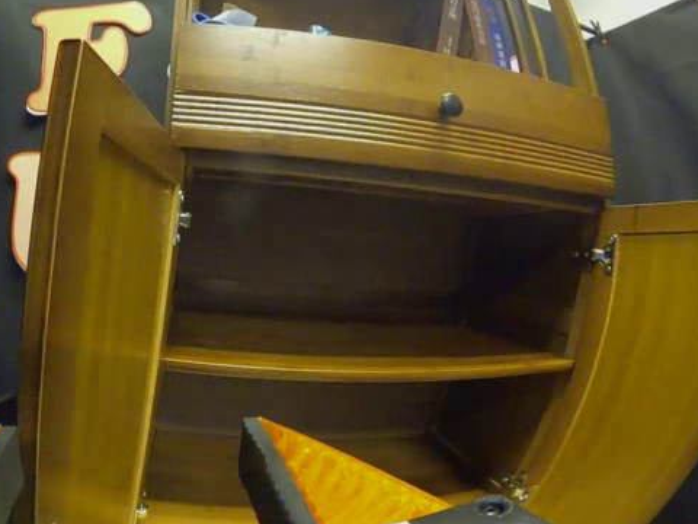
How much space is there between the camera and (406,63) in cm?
37.2

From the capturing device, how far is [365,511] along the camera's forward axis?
0.109m

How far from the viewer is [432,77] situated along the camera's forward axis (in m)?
0.381

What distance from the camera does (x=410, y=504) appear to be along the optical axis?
11.4 cm

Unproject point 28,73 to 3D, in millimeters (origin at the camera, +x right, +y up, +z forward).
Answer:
(-575, 417, 657)

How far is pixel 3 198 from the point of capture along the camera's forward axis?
0.681m

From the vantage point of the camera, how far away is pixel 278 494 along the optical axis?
11.5 centimetres

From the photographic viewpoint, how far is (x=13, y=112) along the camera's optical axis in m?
0.661

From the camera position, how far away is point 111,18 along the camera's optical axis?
0.693 metres

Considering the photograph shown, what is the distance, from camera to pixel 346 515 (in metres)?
0.107
